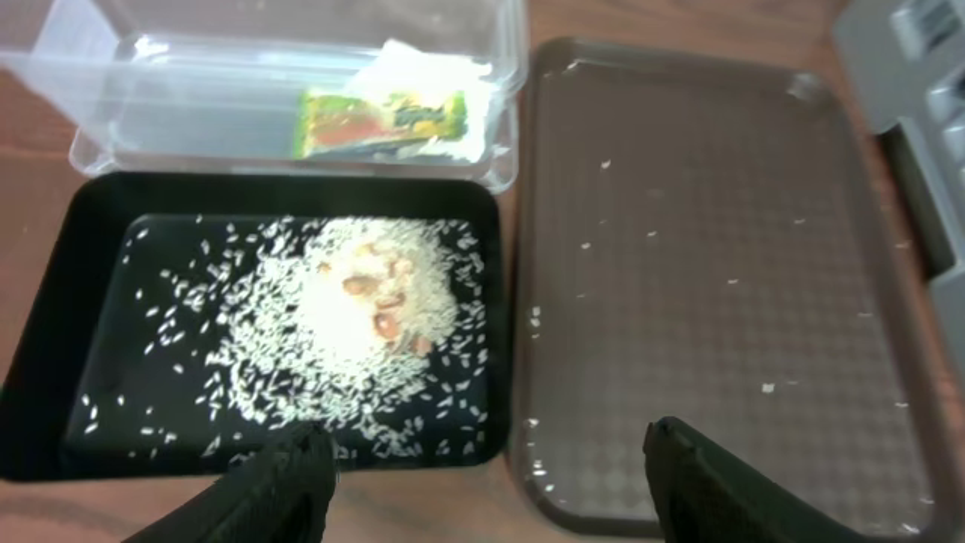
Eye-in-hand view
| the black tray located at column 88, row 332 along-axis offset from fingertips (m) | 0.18 |
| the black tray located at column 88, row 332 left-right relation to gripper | left |
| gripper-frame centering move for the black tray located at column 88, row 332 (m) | left: 0.25, down: 0.09 |
